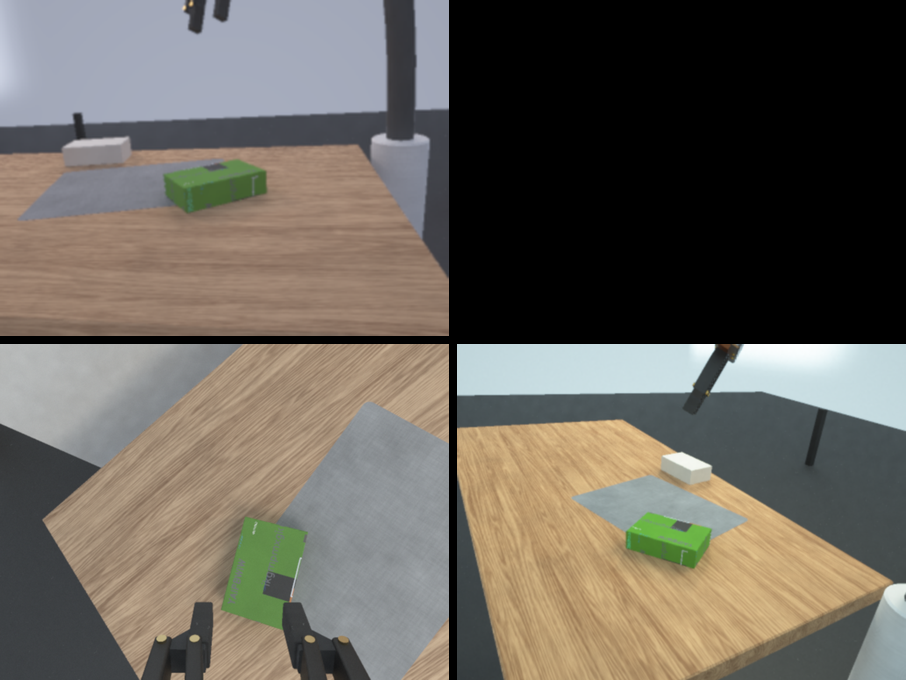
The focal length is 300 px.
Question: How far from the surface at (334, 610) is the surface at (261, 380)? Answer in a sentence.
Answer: A string stretched from the surface at (261, 380) to the surface at (334, 610) would measure 30.8 cm.

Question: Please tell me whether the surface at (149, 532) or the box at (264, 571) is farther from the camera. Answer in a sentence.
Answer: Ranking the surface at (149, 532) and the box at (264, 571) by depth, the farther comes out as the surface at (149, 532).

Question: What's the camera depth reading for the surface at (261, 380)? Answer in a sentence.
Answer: Relative to the camera, the surface at (261, 380) sits at a depth of 41.0 cm.

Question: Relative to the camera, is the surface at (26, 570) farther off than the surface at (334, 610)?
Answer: yes

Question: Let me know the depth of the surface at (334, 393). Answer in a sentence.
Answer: The surface at (334, 393) sits 38.7 cm from the camera.

